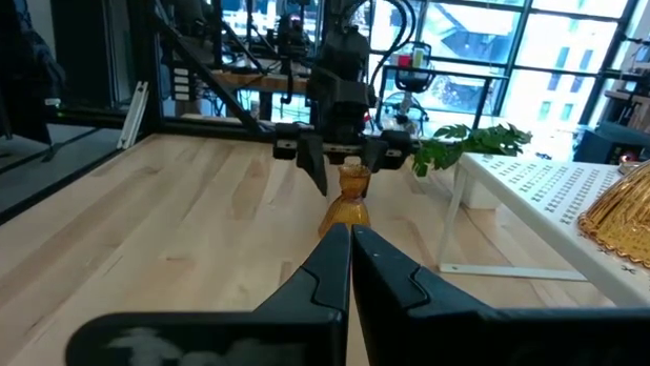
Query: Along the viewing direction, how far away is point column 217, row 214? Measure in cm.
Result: about 45.8 centimetres
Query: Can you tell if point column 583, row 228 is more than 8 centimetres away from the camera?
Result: yes
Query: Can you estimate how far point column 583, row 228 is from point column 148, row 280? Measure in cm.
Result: about 35.7 centimetres
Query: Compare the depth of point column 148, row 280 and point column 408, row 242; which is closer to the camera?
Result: point column 148, row 280
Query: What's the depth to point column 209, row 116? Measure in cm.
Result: about 81.1 centimetres
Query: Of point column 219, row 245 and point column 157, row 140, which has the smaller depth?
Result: point column 219, row 245
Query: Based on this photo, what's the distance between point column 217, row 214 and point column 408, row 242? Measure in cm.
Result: about 25.5 centimetres
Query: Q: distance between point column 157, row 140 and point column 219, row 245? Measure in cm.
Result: about 41.8 centimetres
